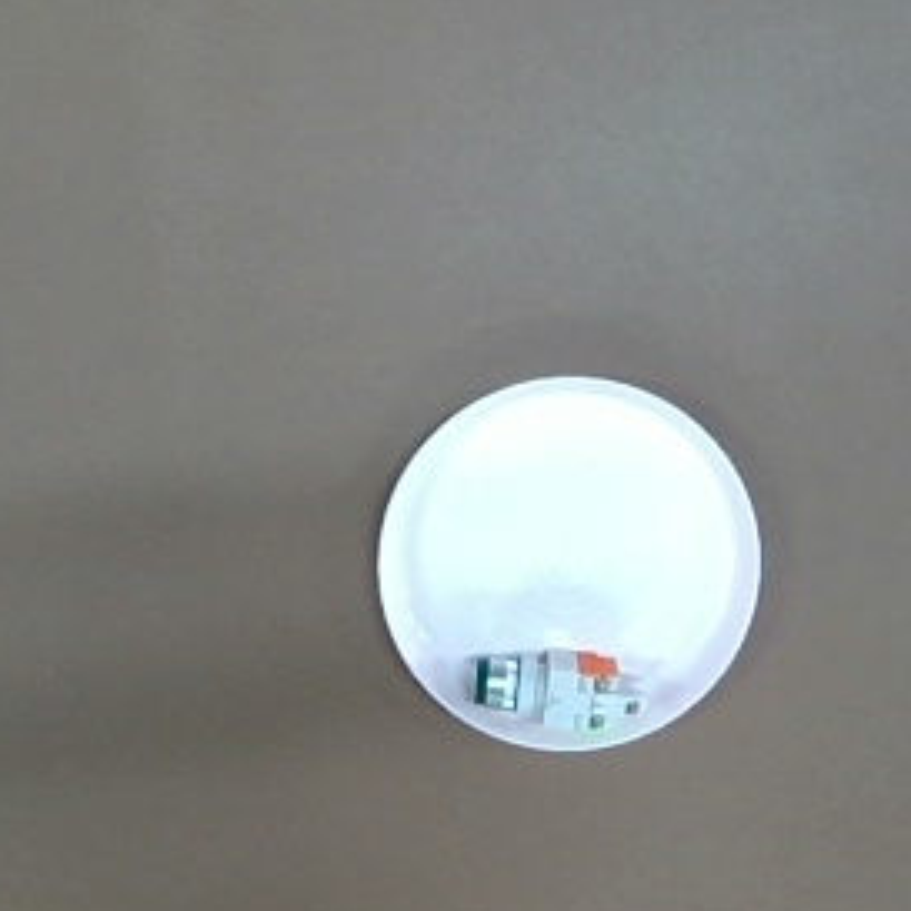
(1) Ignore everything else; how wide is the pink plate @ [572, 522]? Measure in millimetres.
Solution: 188 millimetres.
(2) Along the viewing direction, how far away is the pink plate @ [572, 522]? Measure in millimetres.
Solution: 639 millimetres.
